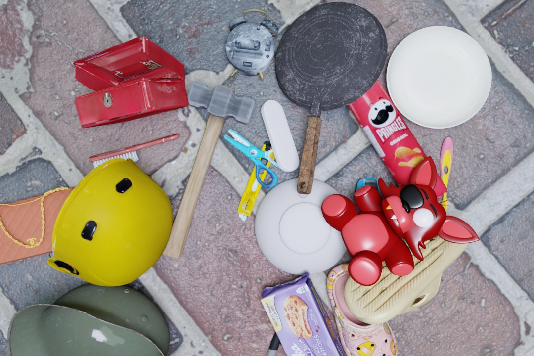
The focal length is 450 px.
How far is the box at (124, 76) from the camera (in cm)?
77.3
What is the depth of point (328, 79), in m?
0.753
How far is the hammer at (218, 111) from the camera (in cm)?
82.4
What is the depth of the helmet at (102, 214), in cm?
73.1
